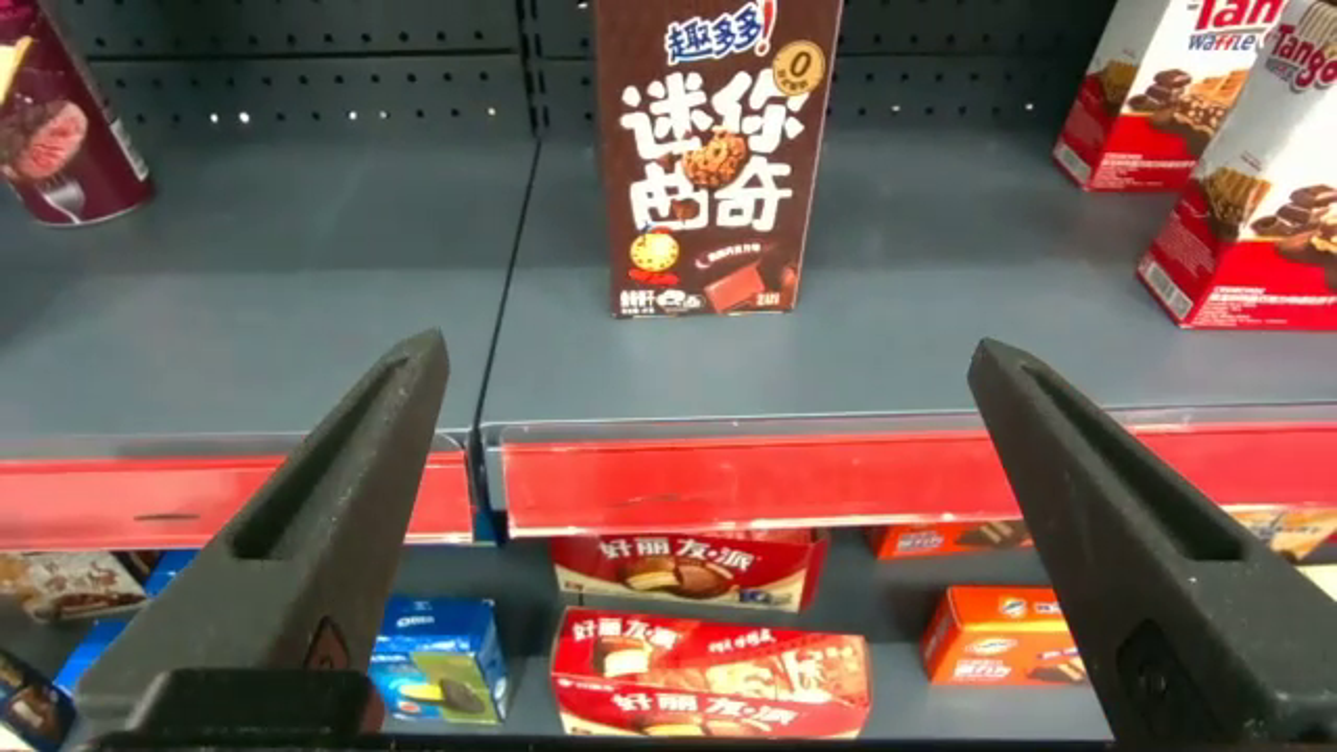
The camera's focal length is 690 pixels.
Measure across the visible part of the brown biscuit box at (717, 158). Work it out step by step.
Actual size ≈ 7.8 cm
Edges: (602, 158), (815, 158)
Size in pixels = 815 - 602 = 213 px
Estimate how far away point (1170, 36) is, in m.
0.31
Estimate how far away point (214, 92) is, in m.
0.44
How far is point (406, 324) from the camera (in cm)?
30.7
